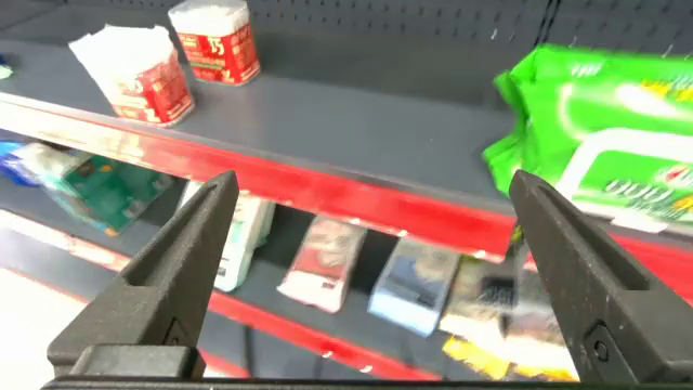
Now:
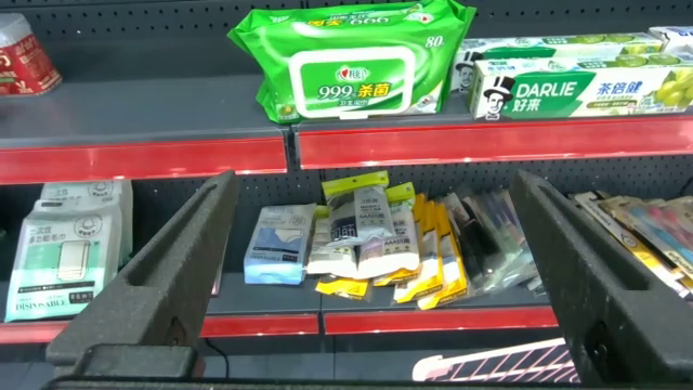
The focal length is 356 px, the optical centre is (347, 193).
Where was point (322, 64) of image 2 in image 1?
[642, 157]
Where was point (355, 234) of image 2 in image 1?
[511, 302]
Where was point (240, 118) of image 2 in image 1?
[458, 175]
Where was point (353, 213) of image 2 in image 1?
[513, 275]
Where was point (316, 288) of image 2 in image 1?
[443, 348]
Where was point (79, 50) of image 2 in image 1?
[280, 38]
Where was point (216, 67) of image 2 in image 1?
[424, 88]
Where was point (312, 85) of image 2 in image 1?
[603, 175]
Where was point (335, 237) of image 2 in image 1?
[485, 296]
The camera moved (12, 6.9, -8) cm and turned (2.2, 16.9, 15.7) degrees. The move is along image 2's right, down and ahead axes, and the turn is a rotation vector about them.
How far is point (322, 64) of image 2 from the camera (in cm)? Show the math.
In image 1: (642, 157)
Lens distortion: small
With the camera's turn undone = (642, 157) rotated by (-2.2, -16.9, -15.7) degrees = (482, 123)
Parallax in x = 482 - 322 = 160 px
Pixels from centre = 482 - 347 = 135 px
Depth = (focal length * move right - pixels from centre * move ahead) / parallax = (356 * 12 - 135 * (-8)) / 160 = (4272 - (-1080)) / 160 = 5352 / 160 = 33.5 cm
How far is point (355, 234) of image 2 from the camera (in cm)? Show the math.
In image 1: (511, 302)
Lens distortion: small
With the camera's turn undone = (511, 302) rotated by (-2.2, -16.9, -15.7) degrees = (420, 275)
Parallax in x = 420 - 355 = 65 px
Pixels from centre = 420 - 347 = 73 px
Depth = (focal length * move right - pixels from centre * move ahead) / parallax = (356 * 12 - 73 * (-8)) / 65 = (4272 - (-584)) / 65 = 4856 / 65 = 74.7 cm
